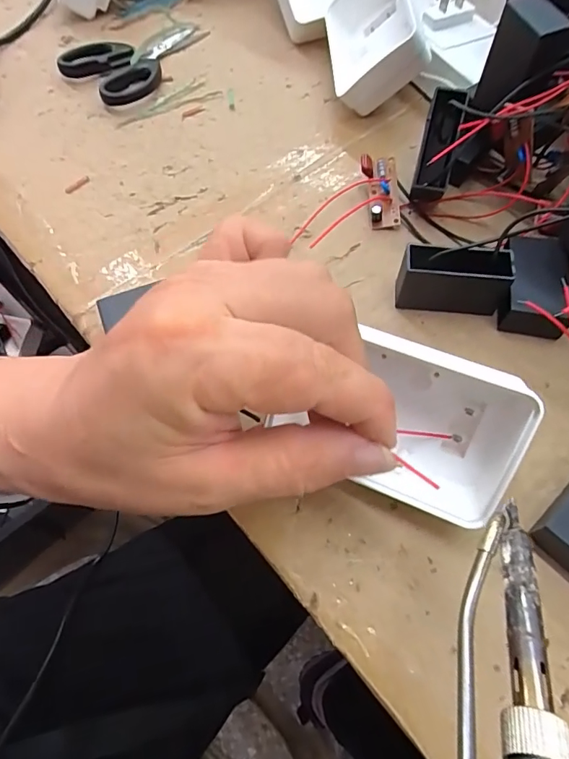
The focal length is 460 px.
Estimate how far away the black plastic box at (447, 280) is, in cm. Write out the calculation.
Edge pixels: (397, 275), (511, 284)
Real size ≈ 5.4 cm
Size in the image = √((511 − 397)² + (284 − 275)²) = 114 px
Depth = focal length × real size / size in the image = 460 × 5.4 / 114 = 21.8 cm
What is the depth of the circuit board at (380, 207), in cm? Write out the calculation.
Edge pixels: (380, 158), (386, 229)
Real size ≈ 4.0 cm
Size in the image = √((386 − 380)² + (229 − 158)²) = 71 px
Depth = focal length × real size / size in the image = 460 × 4.0 / 71 = 25.9 cm
